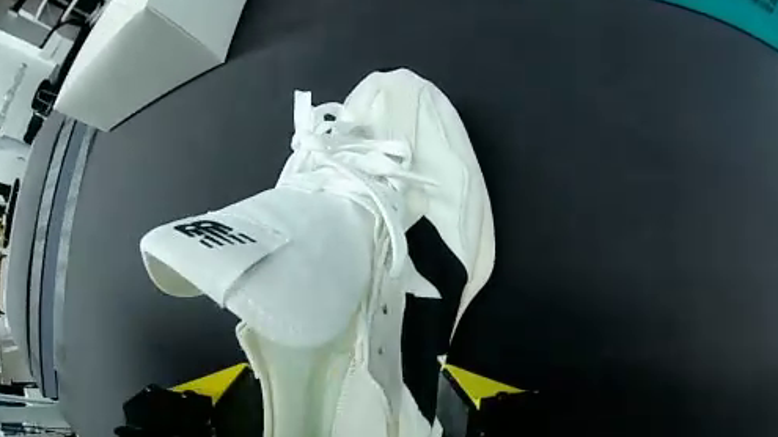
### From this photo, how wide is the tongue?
5.8 centimeters

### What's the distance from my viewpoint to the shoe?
10.3 centimeters

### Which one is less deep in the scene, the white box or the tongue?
The tongue

